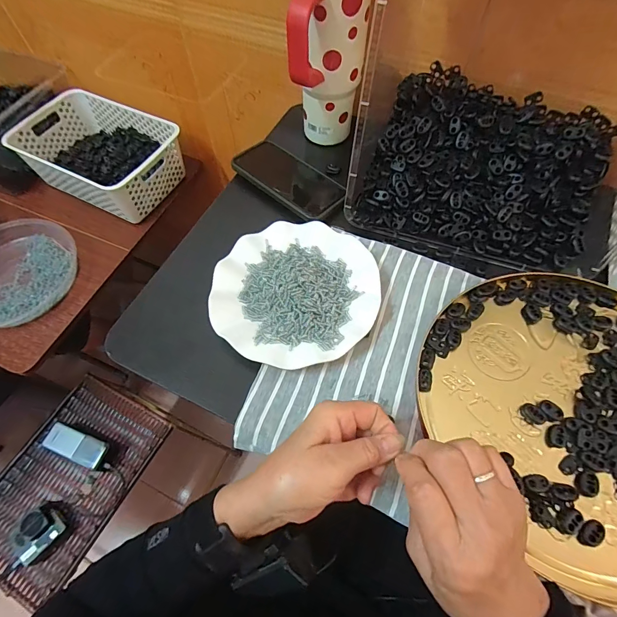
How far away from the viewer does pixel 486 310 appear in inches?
15.87

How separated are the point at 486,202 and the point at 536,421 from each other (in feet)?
0.815

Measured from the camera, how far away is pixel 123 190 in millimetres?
669

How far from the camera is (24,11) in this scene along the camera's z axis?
0.738 metres

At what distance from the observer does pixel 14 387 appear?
81.9 cm

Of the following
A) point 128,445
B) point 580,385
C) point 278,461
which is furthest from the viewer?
point 128,445

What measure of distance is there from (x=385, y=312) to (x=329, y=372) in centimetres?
9.7

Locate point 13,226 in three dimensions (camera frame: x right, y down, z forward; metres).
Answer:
(-0.594, -0.166, 0.717)

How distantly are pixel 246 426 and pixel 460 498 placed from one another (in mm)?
199

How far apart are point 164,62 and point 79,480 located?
0.835 m

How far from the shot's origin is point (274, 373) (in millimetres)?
369

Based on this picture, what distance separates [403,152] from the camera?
1.448 ft

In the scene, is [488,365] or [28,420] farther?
[28,420]

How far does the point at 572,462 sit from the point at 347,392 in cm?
20.9

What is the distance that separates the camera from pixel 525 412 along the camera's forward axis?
0.348m

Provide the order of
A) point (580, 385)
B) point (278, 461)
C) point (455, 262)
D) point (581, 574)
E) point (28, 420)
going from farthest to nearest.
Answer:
point (28, 420) > point (455, 262) > point (580, 385) > point (581, 574) > point (278, 461)

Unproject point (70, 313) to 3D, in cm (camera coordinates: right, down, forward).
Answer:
(-43.9, 0.9, 65.7)

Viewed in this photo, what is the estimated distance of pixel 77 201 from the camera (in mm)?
784

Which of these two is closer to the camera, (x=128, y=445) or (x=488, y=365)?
(x=488, y=365)

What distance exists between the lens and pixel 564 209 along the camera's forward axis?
1.401 feet

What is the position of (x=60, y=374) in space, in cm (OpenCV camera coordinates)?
(-72.7, 19.4, 104.4)

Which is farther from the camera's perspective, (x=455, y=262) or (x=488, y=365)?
(x=455, y=262)

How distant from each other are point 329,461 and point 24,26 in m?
1.084
